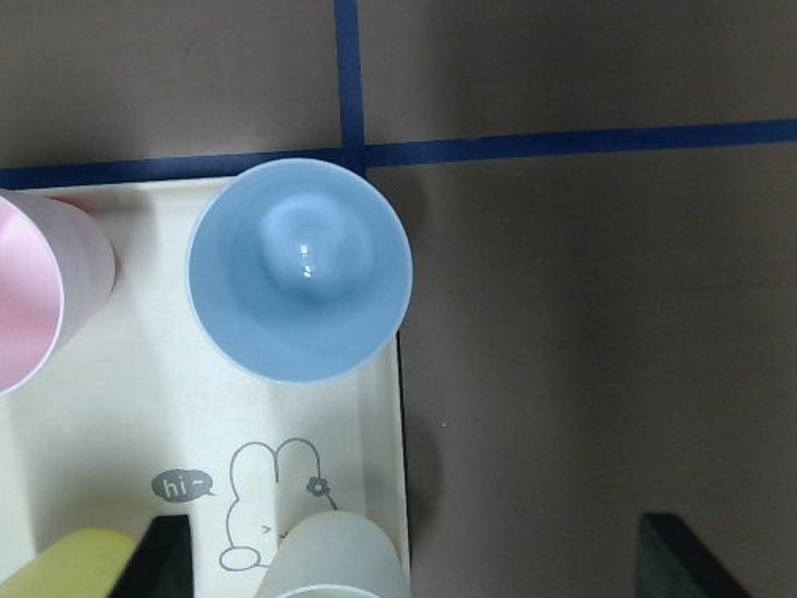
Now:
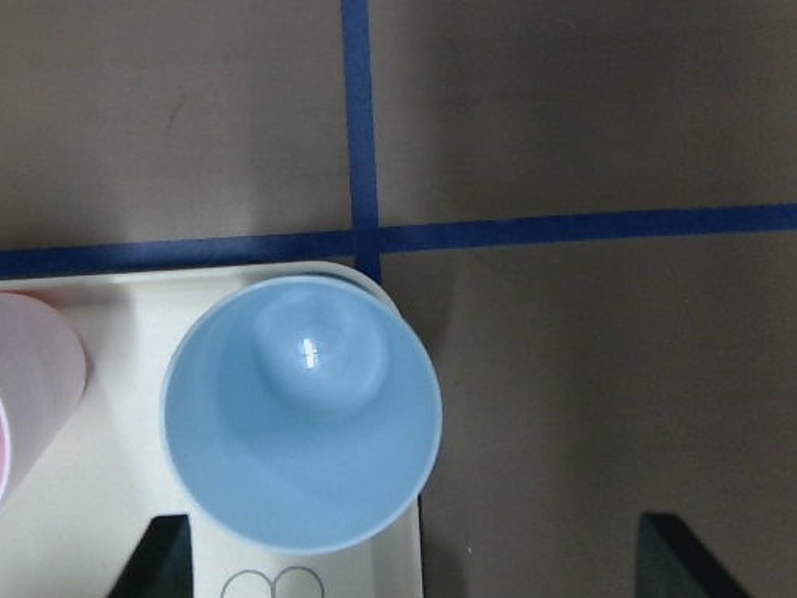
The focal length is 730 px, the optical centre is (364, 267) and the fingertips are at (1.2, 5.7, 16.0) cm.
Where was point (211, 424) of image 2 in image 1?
[226, 295]
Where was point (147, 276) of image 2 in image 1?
[167, 184]
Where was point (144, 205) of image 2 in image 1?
[162, 126]
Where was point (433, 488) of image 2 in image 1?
[411, 369]
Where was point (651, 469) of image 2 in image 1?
[606, 354]
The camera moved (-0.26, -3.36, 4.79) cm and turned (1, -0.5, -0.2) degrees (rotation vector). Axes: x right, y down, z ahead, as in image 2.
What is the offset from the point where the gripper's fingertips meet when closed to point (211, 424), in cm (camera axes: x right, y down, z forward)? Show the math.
Match in image 1: (226, 295)
Lens distortion: small
With the camera's turn undone = (226, 295) rotated by (-1, 0.5, 0.2) degrees = (232, 307)
Parallax in y = 307 − 424 = -117 px
Pixels from centre = 307 − 267 = 40 px
Depth = (focal length × move down − pixels from centre × move ahead) ÷ parallax = (730 × (-3.36) − 40 × 4.79) ÷ (-117) = (-2452.8 − 191.6) ÷ (-117) = -2644.4 ÷ (-117) = 22.6 cm
Right of the camera = (x − centre x) × depth ÷ focal length = (211 − 364) × 22.6 ÷ 730 = -4.7 cm
Down from the camera = (y − centre y) × depth ÷ focal length = (424 − 267) × 22.6 ÷ 730 = 4.9 cm
From the fingertips = (right, down, depth) − fingertips = (-4.7, 4.9, 22.6) − (1.2, 5.7, 16.0) = (-5.9, -0.8, 6.6) cm
Is that point where the fingertips would close? no
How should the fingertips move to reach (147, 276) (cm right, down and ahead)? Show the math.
Match in image 1: (167, 184)
Lens distortion: small
With the camera's turn undone = (167, 184) rotated by (-1, 0.5, 0.2) degrees = (174, 196)
Parallax in y = 196 − 276 = -80 px
Pixels from centre = 196 − 267 = -71 px
Depth = (focal length × move down − pixels from centre × move ahead) ÷ parallax = (730 × (-3.36) − (-71) × 4.79) ÷ (-80) = (-2452.8 − (-340.09)) ÷ (-80) = -2112.71 ÷ (-80) = 26.4 cm
Right of the camera = (x − centre x) × depth ÷ focal length = (147 − 364) × 26.4 ÷ 730 = -7.8 cm
Down from the camera = (y − centre y) × depth ÷ focal length = (276 − 267) × 26.4 ÷ 730 = 0.3 cm
From the fingertips = (right, down, depth) − fingertips = (-7.8, 0.3, 26.4) − (1.2, 5.7, 16.0) = (-9.0, -5.4, 10.4) cm
Is that point where the fingertips would close? no
